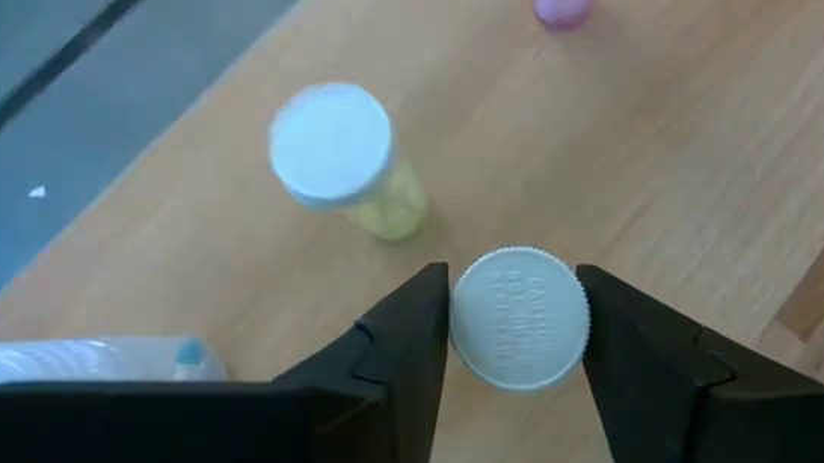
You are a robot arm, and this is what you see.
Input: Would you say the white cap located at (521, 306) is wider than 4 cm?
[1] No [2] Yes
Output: 1
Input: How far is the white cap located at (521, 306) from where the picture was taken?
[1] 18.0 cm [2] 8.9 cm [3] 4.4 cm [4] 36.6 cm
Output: 2
